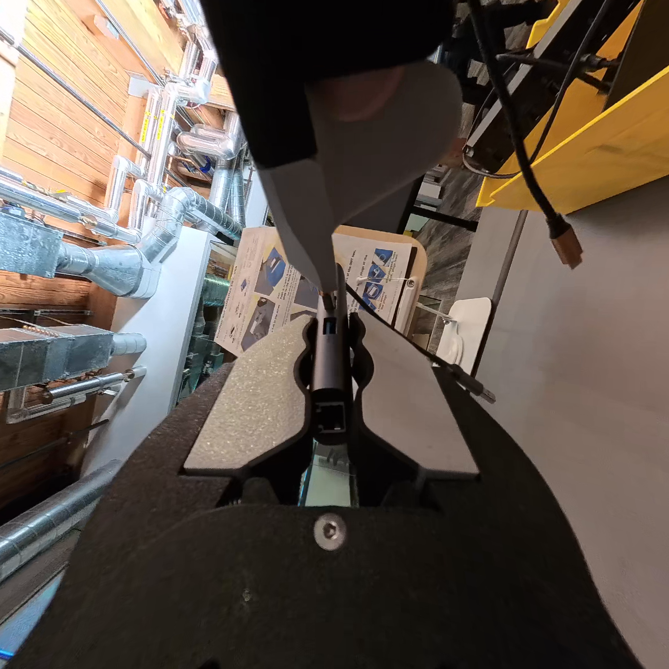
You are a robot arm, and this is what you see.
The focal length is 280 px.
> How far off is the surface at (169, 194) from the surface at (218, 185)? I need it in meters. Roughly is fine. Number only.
0.9
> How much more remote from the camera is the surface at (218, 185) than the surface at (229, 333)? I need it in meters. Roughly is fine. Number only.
2.6
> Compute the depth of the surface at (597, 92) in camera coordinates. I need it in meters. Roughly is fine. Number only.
0.3
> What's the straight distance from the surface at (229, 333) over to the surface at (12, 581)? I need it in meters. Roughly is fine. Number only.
3.5
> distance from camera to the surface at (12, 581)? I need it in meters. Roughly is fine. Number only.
2.3
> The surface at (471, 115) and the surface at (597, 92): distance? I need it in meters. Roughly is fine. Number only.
4.0
